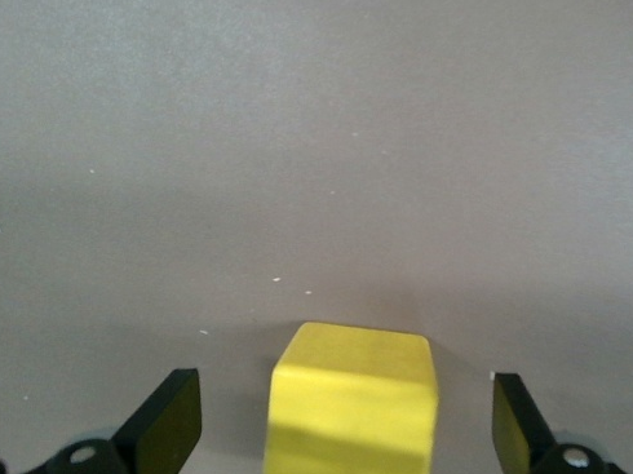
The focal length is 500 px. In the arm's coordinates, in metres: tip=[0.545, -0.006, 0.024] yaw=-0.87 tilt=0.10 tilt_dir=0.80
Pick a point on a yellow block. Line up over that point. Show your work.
Yellow block: pixel (353, 420)
Going straight down, the gripper lands at: (351, 385)
Gap right in the picture ~ 0.002 m
Gap up in the picture ~ -0.002 m
Picture right, in the arm's axes = (cos(yaw), sin(yaw)) = (cos(-0.87), sin(-0.87)) = (0.645, -0.764)
Picture up, in the arm's axes = (-sin(yaw), cos(yaw)) = (0.764, 0.645)
Move = gap right * picture right + gap up * picture up = 0.002 * (0.645, -0.764) + (-0.002) * (0.764, 0.645) = (0.000, -0.003) m
Goal = tip + move = (0.545, -0.006) + (0.000, -0.003) = (0.545, -0.009) m
Length of the move = sqrt(0.000**2 + (-0.003)**2) = 0.003 m
Lined up already (within 0.02 m)? 0.003 < 0.02, so yes
